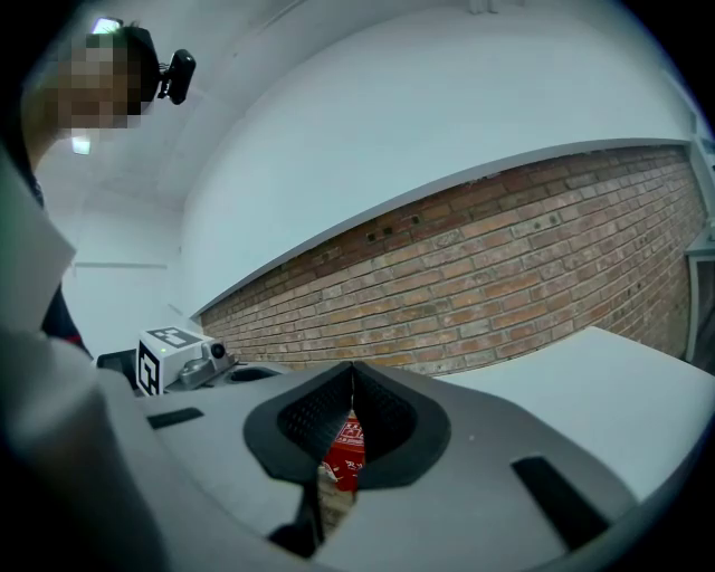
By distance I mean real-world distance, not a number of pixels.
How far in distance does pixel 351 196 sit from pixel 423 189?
26.2 centimetres

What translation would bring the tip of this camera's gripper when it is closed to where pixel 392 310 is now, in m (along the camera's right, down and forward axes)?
(0.159, 0.066, 0.571)

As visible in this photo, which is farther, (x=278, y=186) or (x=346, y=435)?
(x=278, y=186)

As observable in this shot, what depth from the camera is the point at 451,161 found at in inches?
17.20

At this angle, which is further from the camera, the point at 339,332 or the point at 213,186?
the point at 213,186

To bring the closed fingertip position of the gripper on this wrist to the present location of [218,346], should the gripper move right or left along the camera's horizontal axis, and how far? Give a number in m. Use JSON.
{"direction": "left", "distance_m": 0.154}

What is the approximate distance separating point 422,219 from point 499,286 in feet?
1.263

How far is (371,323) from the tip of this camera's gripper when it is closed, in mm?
630

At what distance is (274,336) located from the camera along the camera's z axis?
100.4 cm

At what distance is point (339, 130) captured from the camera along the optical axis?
61.1 centimetres

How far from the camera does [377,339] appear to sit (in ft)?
2.318

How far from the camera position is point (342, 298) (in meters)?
0.780

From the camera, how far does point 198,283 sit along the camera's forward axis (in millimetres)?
1334

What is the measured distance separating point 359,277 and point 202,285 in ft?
5.033

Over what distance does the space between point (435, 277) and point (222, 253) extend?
1.365 m

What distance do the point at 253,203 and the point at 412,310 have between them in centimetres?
104.7

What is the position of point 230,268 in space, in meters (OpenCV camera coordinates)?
(-0.844, -0.084, 0.989)

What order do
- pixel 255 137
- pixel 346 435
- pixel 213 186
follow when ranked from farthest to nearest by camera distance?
pixel 213 186, pixel 255 137, pixel 346 435

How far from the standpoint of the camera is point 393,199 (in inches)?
21.10

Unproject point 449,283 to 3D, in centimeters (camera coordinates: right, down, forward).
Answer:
(35.0, 0.8, 58.2)

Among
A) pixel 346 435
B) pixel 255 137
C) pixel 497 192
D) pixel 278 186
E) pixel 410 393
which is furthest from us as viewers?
pixel 255 137

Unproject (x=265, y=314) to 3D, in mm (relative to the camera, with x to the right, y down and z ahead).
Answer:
(-603, 223, 1040)

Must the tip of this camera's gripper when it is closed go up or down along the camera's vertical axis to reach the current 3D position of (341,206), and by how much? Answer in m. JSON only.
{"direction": "up", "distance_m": 0.340}

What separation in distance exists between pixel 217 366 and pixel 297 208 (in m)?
0.713

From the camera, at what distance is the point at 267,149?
2.743 ft

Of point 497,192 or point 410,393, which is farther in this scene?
point 497,192

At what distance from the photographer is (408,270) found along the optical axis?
650mm
